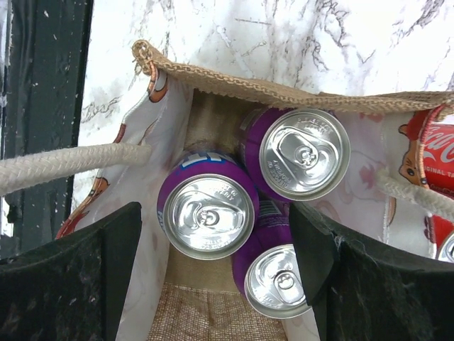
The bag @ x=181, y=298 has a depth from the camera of 10 inches.
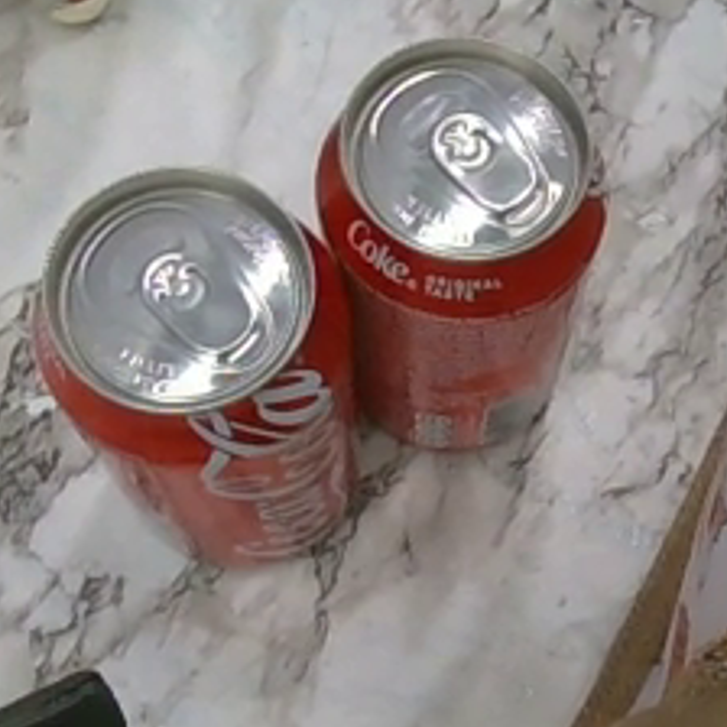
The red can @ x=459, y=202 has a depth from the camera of 11 inches.
